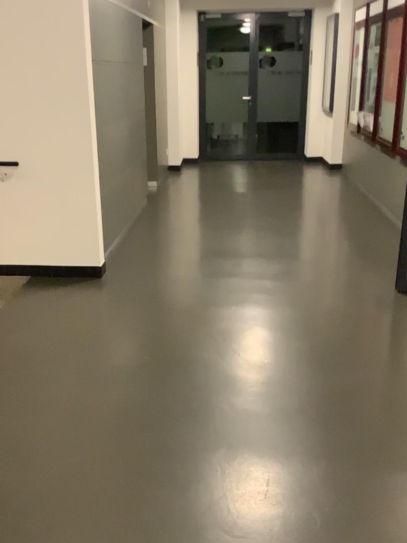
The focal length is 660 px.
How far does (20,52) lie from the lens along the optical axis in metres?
4.92

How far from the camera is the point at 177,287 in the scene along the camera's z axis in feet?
15.8

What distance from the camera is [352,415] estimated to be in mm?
3018

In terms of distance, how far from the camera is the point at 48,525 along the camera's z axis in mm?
2254

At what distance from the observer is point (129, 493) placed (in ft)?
8.01

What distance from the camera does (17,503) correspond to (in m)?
2.37

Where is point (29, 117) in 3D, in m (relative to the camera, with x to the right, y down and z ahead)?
(-1.29, -1.14, 4.95)

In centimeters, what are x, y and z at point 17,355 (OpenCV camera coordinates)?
(-105, 47, 366)

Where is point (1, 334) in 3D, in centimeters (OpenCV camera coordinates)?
(-123, 38, 398)

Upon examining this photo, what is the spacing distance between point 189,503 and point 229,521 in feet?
0.60

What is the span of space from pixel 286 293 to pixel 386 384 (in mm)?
1472

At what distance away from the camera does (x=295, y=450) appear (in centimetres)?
274

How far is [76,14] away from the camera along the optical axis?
4.68m

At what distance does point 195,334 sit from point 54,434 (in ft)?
4.32

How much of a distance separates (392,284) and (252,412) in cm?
222

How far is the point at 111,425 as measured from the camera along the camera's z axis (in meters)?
2.94
